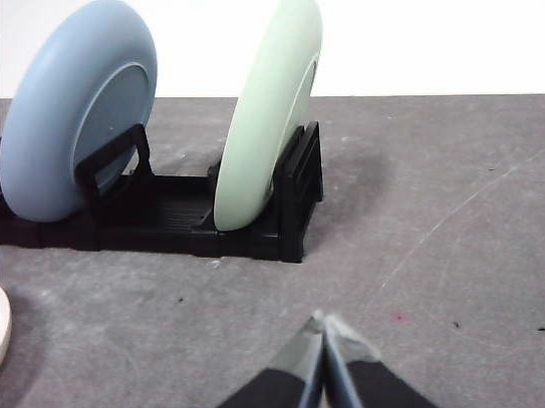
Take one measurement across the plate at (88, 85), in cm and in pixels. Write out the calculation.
Physical span ≈ 18.0 cm
Opposite edges: (6, 201), (142, 21)
Apparent span = √((142 − 6)² + (201 − 21)²) = 226 px
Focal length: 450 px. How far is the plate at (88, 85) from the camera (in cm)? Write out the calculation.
Distance = focal length × physical span / apparent span = 450 × 18.0 / 226 = 35.8 cm
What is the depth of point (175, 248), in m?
0.39
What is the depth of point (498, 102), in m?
0.68
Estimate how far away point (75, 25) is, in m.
0.31
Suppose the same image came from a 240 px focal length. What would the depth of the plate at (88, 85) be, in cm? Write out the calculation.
Distance = focal length × physical span / apparent span = 240 × 18.0 / 226 = 19.1 cm
